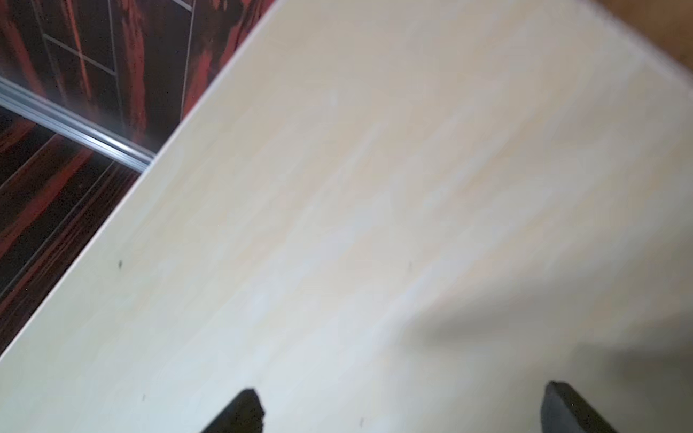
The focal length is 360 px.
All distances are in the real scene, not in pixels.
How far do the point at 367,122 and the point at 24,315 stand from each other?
0.833m

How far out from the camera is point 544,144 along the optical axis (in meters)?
0.118

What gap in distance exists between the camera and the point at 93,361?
0.801ft

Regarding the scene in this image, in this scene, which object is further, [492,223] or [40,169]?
[40,169]

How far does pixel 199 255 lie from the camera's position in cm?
20.5

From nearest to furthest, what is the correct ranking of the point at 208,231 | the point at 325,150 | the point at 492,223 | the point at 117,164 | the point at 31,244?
1. the point at 492,223
2. the point at 325,150
3. the point at 208,231
4. the point at 31,244
5. the point at 117,164

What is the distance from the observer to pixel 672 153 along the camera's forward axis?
9.7cm

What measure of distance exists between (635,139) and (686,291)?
0.045m

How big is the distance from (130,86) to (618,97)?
796 mm

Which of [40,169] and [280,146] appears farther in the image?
[40,169]

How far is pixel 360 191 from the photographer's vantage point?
0.512ft

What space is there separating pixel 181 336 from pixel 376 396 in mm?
118

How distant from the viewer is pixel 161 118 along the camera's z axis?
76.5cm

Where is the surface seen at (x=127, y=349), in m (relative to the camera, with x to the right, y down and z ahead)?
(-0.124, 0.071, 0.229)

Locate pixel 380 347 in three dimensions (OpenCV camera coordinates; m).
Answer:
(0.014, 0.048, 0.144)

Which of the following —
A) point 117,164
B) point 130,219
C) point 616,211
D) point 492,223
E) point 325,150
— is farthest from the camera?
point 117,164

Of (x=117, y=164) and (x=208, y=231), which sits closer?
(x=208, y=231)

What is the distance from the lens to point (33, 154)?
2.717 ft

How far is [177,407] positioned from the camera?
0.669 feet

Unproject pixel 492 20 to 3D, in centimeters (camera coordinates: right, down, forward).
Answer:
(5.8, -7.2, 13.2)

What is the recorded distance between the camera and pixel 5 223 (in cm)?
76.5

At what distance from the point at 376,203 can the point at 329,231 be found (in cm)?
2.6

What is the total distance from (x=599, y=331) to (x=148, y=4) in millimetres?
650
